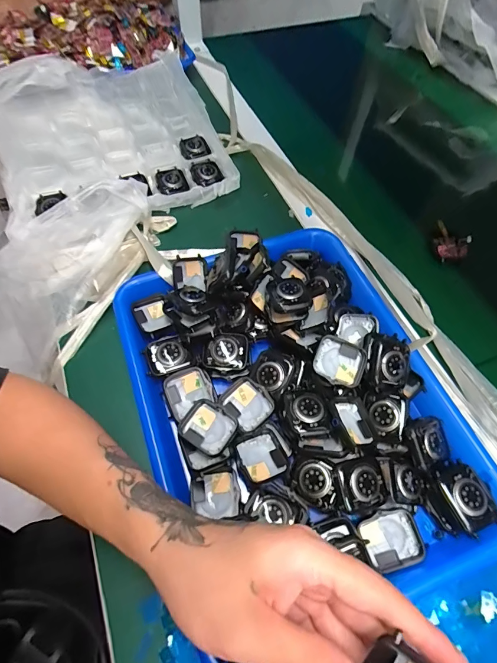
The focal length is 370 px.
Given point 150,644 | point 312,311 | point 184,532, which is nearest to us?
point 184,532

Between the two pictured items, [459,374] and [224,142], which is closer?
[459,374]

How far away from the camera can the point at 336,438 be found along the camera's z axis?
0.983 ft

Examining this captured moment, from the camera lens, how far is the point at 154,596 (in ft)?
0.873

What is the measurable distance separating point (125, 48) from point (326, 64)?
45.7cm

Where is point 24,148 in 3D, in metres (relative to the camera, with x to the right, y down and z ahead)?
(-0.312, -0.255, 0.509)

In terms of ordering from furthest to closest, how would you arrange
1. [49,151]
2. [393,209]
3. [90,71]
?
[393,209] → [90,71] → [49,151]

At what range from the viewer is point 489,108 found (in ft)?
2.065

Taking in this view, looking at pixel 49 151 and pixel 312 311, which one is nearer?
pixel 312 311

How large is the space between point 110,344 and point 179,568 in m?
0.256

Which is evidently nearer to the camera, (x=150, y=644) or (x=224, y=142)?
(x=150, y=644)

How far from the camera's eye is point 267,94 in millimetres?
822

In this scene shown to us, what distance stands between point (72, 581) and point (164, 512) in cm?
28.0

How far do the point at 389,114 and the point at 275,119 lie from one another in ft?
0.872

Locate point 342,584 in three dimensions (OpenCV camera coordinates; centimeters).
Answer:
(4.5, 12.0, 17.4)

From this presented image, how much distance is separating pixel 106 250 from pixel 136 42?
41.9cm

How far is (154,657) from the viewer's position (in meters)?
0.248

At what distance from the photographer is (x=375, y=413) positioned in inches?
12.04

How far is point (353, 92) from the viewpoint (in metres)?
0.919

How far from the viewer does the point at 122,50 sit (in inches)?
22.74

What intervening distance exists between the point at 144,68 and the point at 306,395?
576mm

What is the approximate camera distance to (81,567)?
15.84 inches

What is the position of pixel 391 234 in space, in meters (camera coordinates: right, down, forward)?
(0.432, -0.293, 1.109)
